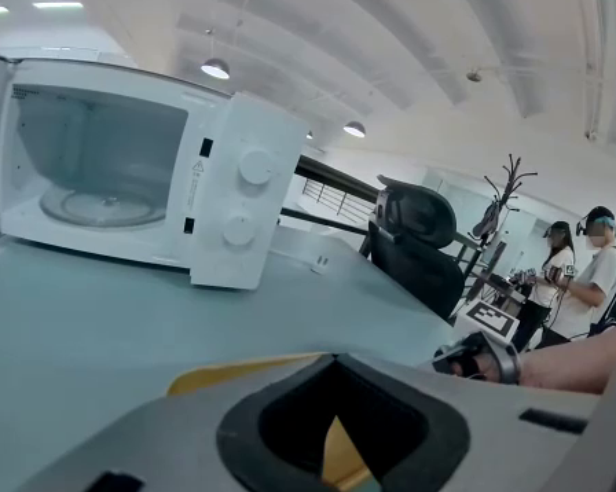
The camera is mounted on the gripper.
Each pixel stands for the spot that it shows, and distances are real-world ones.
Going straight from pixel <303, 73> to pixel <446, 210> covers 5.02 metres.
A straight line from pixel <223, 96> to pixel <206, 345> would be 0.28 metres long.
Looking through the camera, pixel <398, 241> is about 0.57 metres away.
